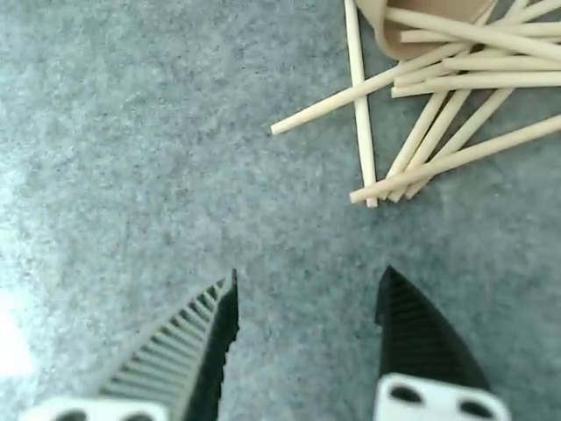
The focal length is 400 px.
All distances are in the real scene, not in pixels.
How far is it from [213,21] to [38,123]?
0.276ft

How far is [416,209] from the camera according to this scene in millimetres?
142

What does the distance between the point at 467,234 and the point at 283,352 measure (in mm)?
76

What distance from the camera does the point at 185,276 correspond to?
0.15 meters

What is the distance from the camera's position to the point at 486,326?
5.27 inches

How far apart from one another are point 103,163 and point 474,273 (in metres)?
0.14

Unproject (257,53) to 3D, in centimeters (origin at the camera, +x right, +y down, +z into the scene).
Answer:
(-0.6, -6.1, 16.0)

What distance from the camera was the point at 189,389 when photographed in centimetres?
8.0

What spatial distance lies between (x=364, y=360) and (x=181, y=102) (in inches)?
4.64

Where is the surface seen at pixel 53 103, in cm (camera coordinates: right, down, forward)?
(-9.1, -4.2, 16.7)

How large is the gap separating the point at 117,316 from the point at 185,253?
34 millimetres

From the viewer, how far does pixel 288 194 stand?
147 mm

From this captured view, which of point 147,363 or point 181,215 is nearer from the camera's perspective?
point 147,363

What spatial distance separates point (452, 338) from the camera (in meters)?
0.09

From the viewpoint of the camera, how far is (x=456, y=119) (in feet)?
0.48

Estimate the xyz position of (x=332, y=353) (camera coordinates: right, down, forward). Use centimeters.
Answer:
(2.1, 5.1, 13.8)

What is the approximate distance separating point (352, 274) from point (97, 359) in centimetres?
9.8

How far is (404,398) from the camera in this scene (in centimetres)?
7.5

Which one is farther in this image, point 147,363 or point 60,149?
point 60,149

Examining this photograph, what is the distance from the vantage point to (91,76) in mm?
167

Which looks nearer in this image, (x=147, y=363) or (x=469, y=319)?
(x=147, y=363)
